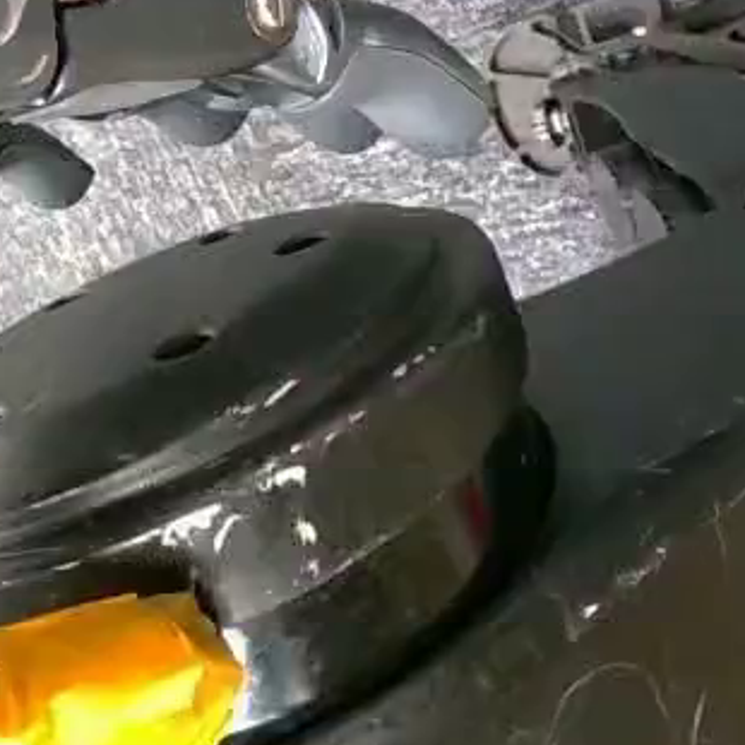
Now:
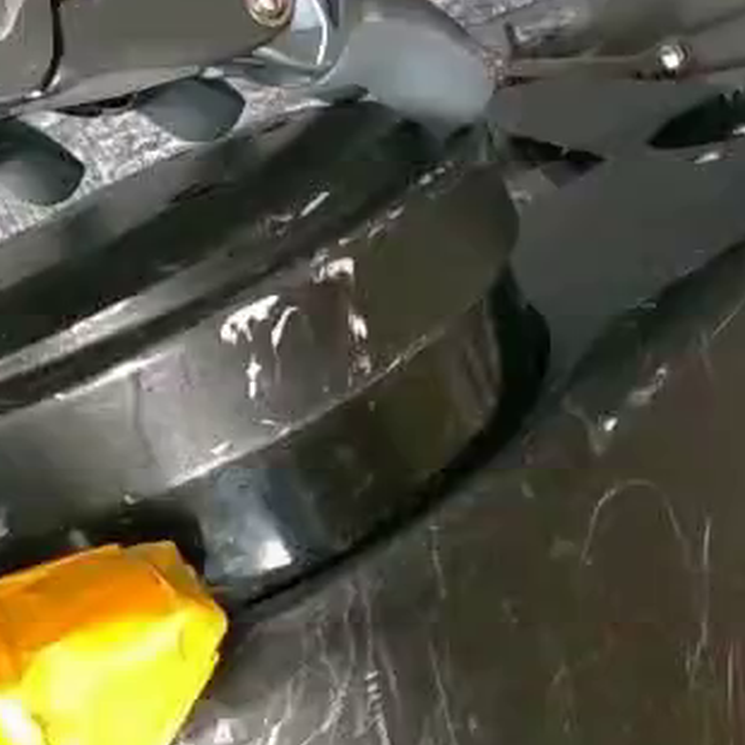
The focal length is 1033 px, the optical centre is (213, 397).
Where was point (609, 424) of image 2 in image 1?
[589, 610]
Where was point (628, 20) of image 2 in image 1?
out of view
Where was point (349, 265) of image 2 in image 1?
[300, 473]
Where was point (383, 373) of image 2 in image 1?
[334, 573]
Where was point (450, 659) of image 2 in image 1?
out of view
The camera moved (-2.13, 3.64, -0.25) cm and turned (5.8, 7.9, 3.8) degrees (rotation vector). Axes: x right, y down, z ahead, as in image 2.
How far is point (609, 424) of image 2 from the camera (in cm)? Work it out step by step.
In image 1: (589, 610)
Lens distortion: small
Without the rotation = (589, 610) rotated by (-5.8, -7.9, -3.8) degrees = (458, 690)
Disparity in y = 690 - 424 = 266 px
Pixels from centre = 690 - 397 = 293 px
Depth = (focal length × move down - pixels from centre × move ahead) / disparity = (1033 × 3.64 - 293 × (-0.25)) / 266 = (3760.12 - (-73.25)) / 266 = 3833.37 / 266 = 14.4 cm
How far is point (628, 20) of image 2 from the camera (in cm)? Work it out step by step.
In image 1: out of view, so can't triangulate
Depth by eye ≈ 51.8 cm
